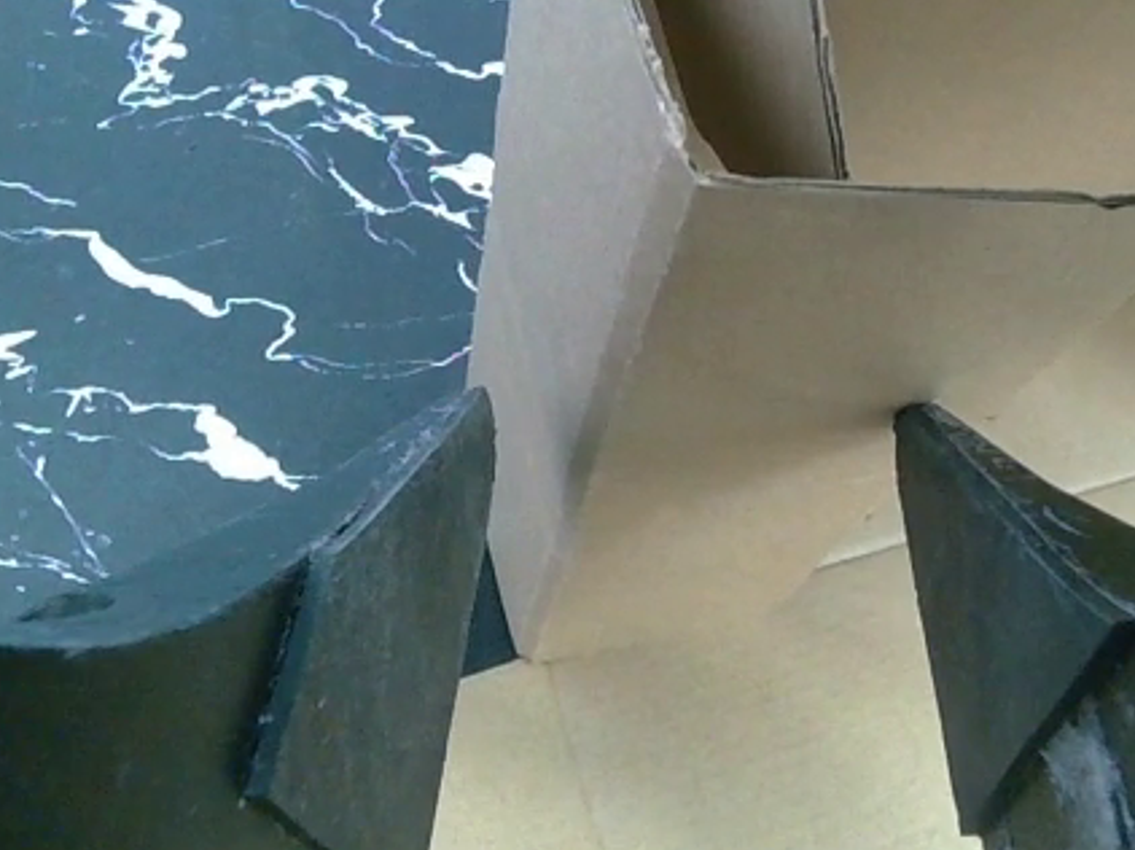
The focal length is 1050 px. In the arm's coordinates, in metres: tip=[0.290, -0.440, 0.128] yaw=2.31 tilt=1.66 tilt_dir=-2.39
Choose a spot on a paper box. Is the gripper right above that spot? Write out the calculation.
Paper box: pixel (827, 146)
Spot straight below the gripper: (700, 433)
Gap right in the image ≈ 0.006 m
Gap up in the image ≈ -0.001 m
Image right, in the arm's axes = (cos(yaw), sin(yaw)) = (cos(2.31), sin(2.31)) = (-0.674, 0.739)
Image up, in the arm's axes = (-sin(yaw), cos(yaw)) = (-0.739, -0.674)
Move = gap right * image right + gap up * image up = 0.006 * (-0.674, 0.739) + (-0.001) * (-0.739, -0.674) = (-0.003, 0.005) m
Target = tip + move = (0.290, -0.440) + (-0.003, 0.005) = (0.287, -0.435) m
Distance to move = sqrt((-0.003)^2 + 0.005^2) = 0.006 m
Lined up (within 0.02 m)? 0.006 < 0.02, so yes
